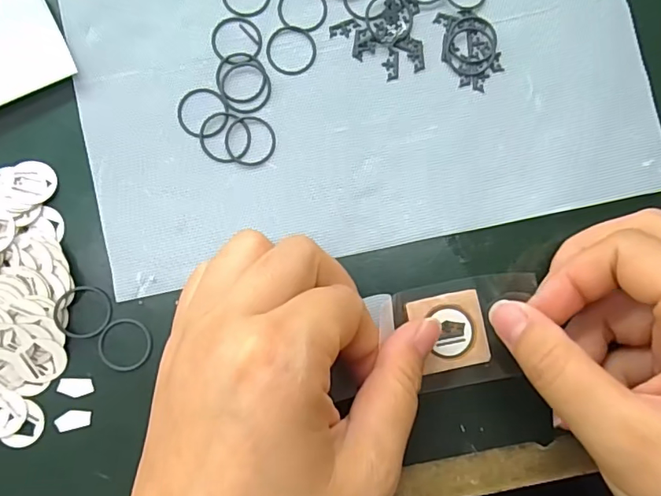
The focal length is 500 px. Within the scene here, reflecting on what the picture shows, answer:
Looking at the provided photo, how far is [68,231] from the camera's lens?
200 mm

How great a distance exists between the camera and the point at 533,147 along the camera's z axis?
0.208m

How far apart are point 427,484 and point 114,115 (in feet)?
0.641

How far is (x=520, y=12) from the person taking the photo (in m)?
0.212

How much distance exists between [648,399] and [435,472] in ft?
0.277

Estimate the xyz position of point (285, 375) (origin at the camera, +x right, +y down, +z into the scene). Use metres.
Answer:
(-0.012, 0.034, 0.132)

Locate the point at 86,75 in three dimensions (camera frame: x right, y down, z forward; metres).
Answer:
(-0.100, -0.070, 0.204)

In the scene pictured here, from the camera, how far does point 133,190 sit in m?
0.202

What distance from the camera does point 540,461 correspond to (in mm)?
202

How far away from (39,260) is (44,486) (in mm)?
88

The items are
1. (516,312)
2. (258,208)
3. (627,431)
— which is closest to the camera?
(627,431)

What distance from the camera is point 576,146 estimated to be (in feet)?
0.680

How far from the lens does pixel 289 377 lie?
0.432 feet

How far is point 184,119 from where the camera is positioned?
20.4 centimetres

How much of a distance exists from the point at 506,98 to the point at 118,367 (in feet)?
0.634

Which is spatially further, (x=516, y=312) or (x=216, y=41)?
(x=216, y=41)

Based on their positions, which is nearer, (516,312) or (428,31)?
(516,312)

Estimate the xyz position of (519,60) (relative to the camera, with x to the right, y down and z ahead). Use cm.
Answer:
(8.0, -7.9, 21.1)

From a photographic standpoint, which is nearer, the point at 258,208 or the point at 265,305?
the point at 265,305

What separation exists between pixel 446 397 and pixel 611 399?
65 mm

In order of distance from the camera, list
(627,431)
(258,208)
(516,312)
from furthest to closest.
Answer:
(258,208) > (516,312) > (627,431)

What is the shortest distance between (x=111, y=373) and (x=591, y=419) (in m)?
0.173

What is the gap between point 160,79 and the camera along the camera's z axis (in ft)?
0.677
